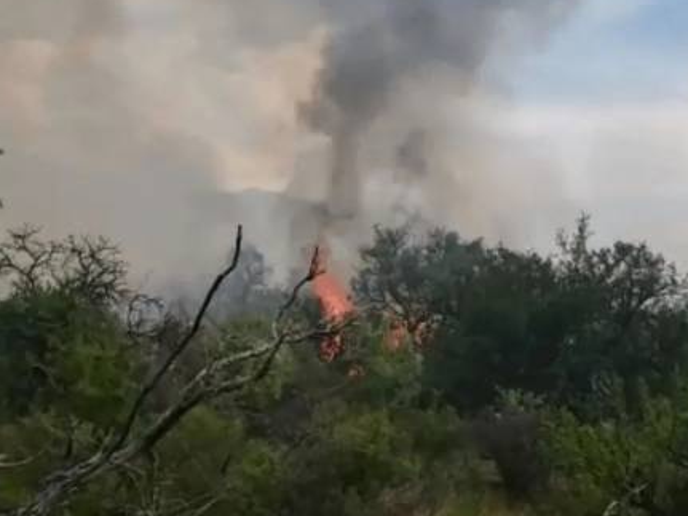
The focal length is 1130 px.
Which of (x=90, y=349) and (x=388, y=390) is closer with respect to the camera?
(x=90, y=349)

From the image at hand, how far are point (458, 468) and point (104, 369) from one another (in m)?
7.22

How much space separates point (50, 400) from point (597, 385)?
853 inches

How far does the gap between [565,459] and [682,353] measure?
20.4 metres

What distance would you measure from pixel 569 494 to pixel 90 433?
8.15 metres

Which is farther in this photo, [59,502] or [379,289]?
[379,289]

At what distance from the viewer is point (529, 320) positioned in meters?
41.3

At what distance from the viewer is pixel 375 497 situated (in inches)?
681

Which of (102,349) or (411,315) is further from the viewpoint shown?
(411,315)

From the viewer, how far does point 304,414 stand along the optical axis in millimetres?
24814

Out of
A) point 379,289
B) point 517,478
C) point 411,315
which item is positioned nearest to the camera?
point 517,478

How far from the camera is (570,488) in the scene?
62.7 feet

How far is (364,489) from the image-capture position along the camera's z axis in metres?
17.6

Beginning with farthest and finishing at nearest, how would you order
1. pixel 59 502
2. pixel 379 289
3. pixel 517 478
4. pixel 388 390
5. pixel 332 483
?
1. pixel 379 289
2. pixel 388 390
3. pixel 517 478
4. pixel 332 483
5. pixel 59 502

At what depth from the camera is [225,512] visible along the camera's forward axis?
1712cm

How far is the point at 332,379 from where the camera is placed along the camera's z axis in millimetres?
31262

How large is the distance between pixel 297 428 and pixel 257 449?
3272 millimetres

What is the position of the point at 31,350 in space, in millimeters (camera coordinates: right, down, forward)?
(-6509, 1928, 23928)

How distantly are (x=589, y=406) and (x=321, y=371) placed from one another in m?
9.05

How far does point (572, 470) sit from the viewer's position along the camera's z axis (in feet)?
63.9

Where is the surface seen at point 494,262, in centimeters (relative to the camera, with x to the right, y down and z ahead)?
(662, 21, 4957)

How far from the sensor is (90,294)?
26070 millimetres

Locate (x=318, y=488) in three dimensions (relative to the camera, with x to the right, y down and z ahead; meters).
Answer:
(-0.38, 3.46, 17.07)
